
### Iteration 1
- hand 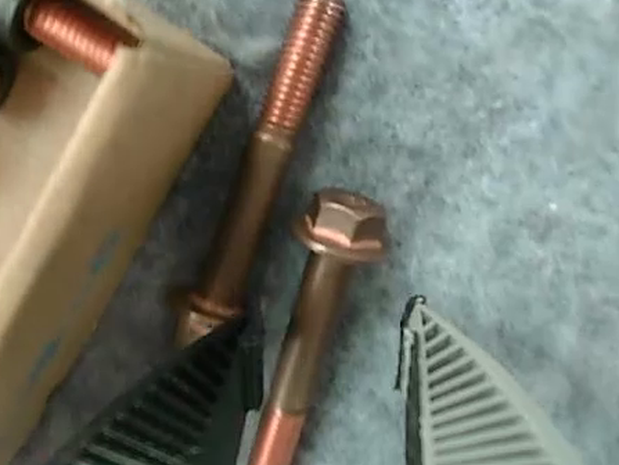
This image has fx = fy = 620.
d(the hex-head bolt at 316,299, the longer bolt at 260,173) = 1.1 in
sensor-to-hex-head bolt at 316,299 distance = 5.0 in

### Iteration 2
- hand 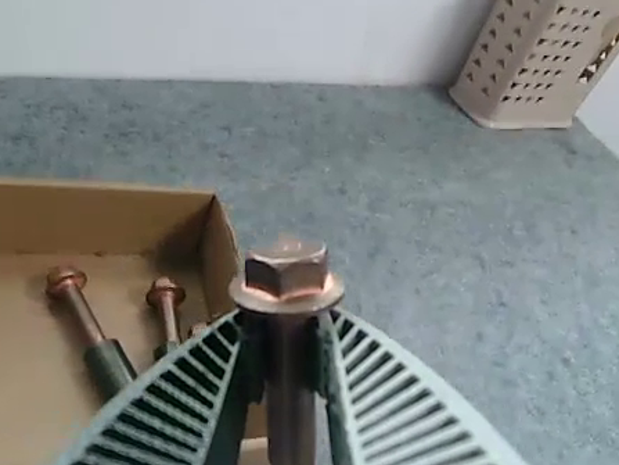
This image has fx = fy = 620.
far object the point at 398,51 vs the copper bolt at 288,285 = the point at 398,51

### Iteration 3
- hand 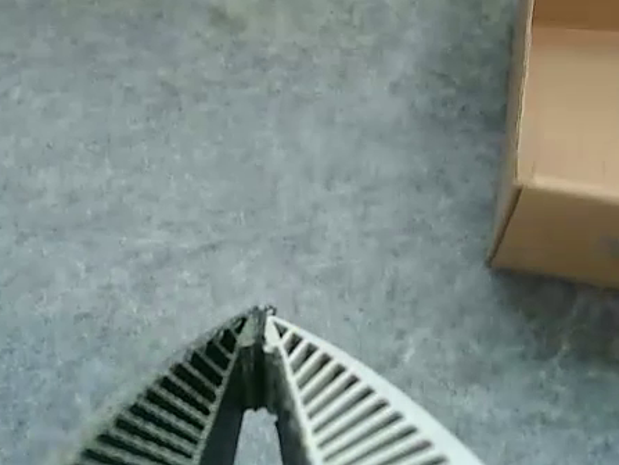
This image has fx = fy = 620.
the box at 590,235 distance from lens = 8.1 in
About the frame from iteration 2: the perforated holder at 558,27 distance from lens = 19.6 in
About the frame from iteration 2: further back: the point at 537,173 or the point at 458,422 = the point at 537,173
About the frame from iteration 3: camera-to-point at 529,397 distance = 8.3 in
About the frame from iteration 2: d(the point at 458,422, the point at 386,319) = 11.5 in
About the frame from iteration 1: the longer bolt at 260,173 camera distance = 4.9 in
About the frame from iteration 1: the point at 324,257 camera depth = 4.9 in
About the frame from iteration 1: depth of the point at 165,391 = 4.0 in
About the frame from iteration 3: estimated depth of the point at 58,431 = 8.5 in
